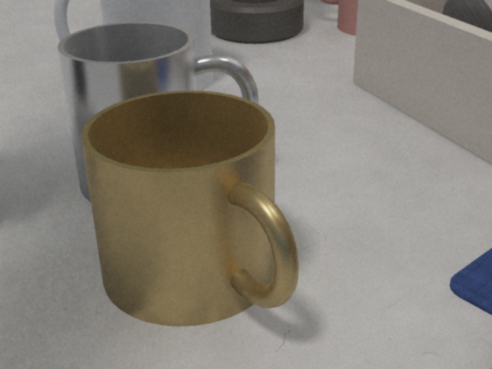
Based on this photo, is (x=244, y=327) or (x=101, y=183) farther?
(x=244, y=327)

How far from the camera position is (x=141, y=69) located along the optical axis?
35.0 centimetres

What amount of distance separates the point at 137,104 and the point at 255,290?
0.112m

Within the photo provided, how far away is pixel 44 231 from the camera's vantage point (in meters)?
0.373

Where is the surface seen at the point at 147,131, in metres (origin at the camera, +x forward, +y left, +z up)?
(0.342, 0.050, 0.027)

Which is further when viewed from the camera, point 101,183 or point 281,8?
point 281,8

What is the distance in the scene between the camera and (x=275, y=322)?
30.5 centimetres

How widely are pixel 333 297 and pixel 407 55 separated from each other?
0.758 feet

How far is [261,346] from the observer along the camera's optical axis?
0.292 metres

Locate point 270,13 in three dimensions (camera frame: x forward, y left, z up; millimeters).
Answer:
(637, -23, 161)

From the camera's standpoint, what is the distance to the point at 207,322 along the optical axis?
1.000ft

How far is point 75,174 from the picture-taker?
1.412ft

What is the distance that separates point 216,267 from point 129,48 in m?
0.182

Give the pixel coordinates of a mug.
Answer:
[188, 215]

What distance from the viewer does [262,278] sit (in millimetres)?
316

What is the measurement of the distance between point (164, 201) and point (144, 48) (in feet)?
0.569

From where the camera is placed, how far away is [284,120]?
1.631ft
